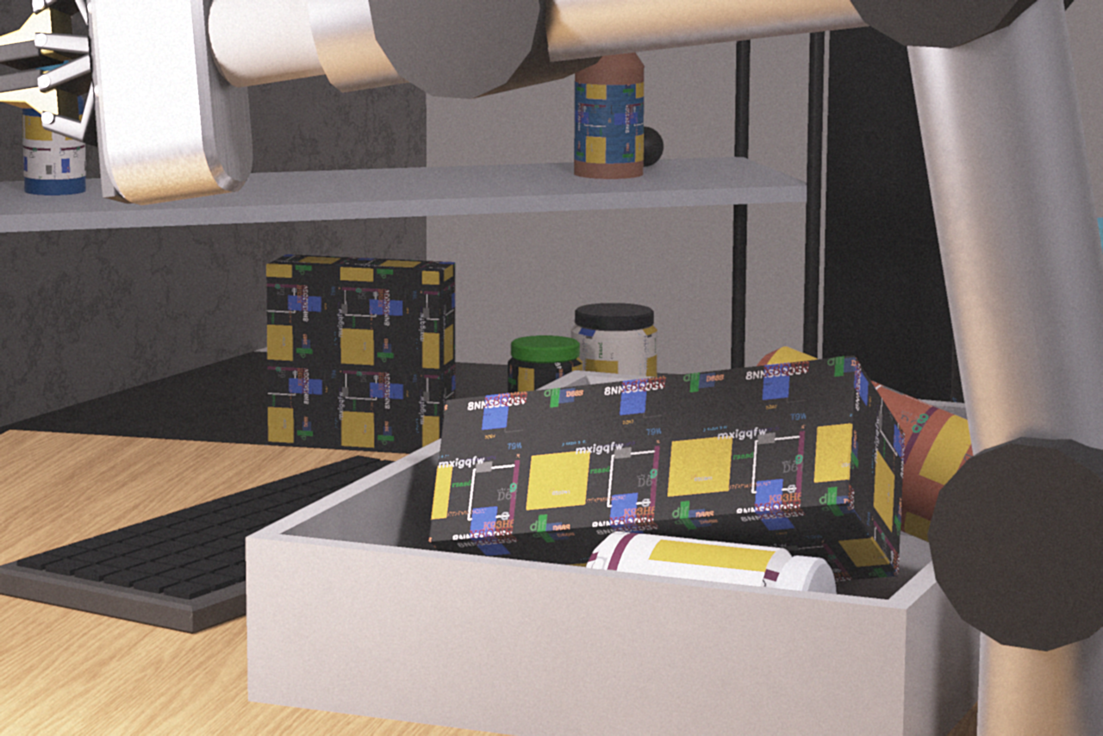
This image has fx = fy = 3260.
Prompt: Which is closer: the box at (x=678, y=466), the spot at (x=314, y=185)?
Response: box at (x=678, y=466)

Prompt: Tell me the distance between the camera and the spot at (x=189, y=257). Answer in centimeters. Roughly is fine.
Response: 626

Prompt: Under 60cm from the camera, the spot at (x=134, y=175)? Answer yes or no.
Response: No.

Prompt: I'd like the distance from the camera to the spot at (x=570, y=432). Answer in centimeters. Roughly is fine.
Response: 152

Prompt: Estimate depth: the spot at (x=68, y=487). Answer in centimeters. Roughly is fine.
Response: 184

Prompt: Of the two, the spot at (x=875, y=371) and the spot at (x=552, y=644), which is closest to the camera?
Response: spot at (x=552, y=644)

